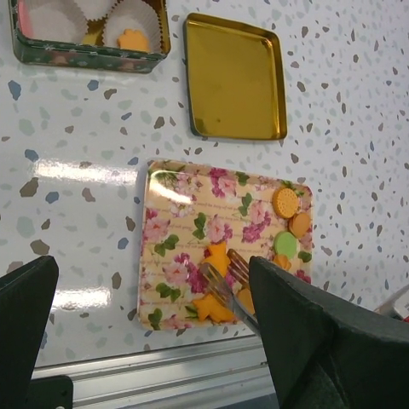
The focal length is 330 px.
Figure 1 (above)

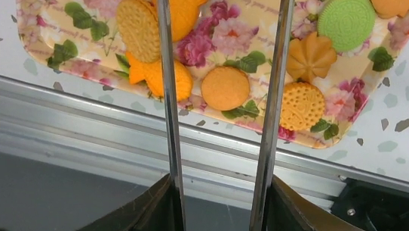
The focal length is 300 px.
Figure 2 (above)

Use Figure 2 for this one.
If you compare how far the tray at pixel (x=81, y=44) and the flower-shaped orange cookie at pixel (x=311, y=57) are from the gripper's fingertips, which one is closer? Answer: flower-shaped orange cookie
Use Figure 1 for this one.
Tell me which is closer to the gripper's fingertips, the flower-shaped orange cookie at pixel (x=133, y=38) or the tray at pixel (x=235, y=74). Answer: flower-shaped orange cookie
